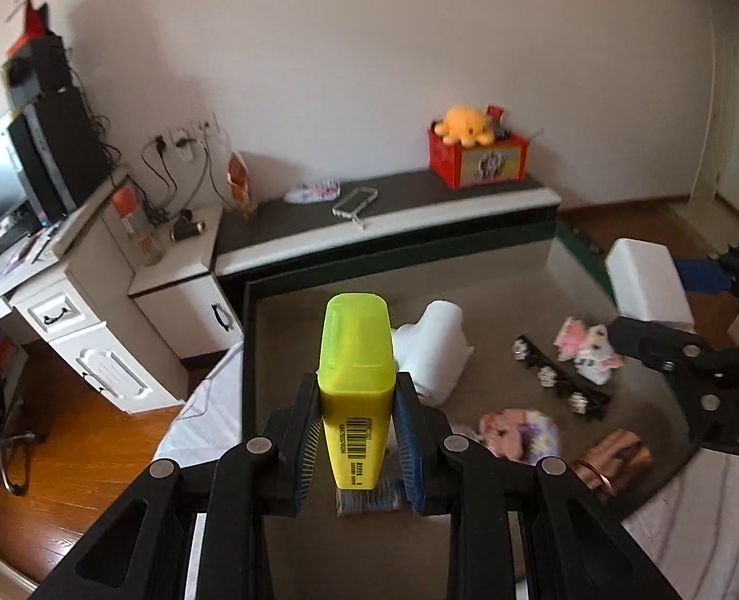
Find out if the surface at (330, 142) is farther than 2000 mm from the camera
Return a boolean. false
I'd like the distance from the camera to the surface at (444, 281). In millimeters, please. 270 mm
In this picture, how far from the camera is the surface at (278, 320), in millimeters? 253 mm
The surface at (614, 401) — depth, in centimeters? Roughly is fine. 18 cm
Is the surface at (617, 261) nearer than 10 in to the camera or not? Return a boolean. true
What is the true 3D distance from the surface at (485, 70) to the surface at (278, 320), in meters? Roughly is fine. 1.21 m
